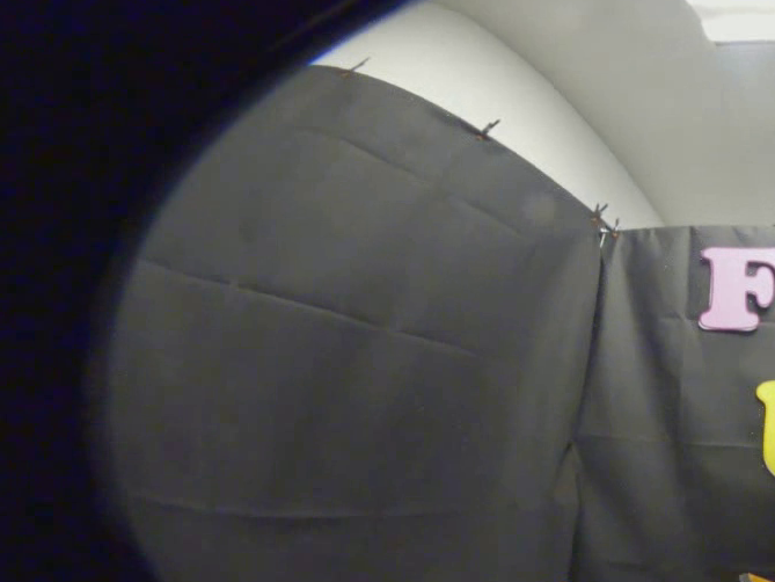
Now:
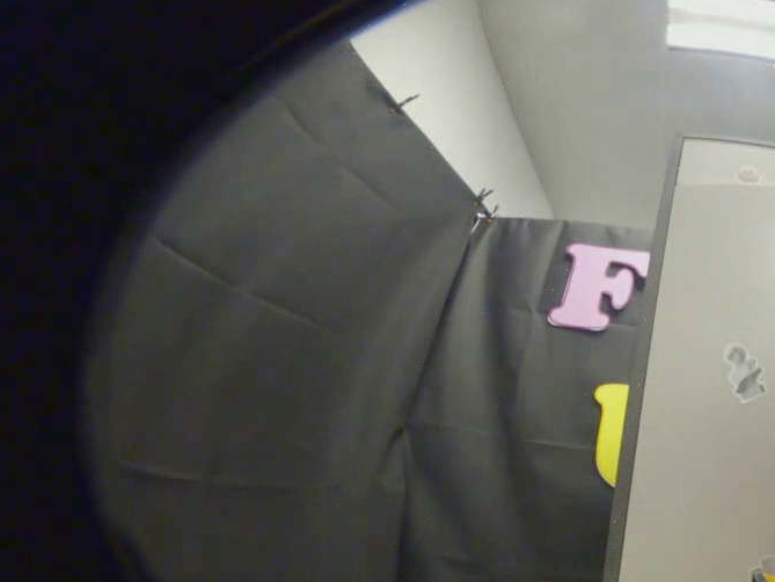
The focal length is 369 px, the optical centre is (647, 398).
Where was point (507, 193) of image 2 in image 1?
[621, 205]
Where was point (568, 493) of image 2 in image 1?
[740, 490]
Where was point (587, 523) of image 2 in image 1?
[763, 518]
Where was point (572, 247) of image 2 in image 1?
[707, 251]
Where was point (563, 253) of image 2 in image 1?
[699, 258]
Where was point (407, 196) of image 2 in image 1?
[528, 221]
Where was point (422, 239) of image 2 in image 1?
[555, 260]
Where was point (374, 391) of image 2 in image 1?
[539, 410]
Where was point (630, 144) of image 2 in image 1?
[716, 141]
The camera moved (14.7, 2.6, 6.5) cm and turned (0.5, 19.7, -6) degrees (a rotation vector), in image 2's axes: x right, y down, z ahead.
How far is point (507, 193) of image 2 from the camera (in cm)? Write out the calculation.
In image 1: (621, 205)
Lens distortion: too large to triangulate
Estimated depth ~ 253.0 cm
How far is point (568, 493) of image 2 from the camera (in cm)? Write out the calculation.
In image 1: (740, 490)
Lens distortion: too large to triangulate
Estimated depth ~ 135.7 cm
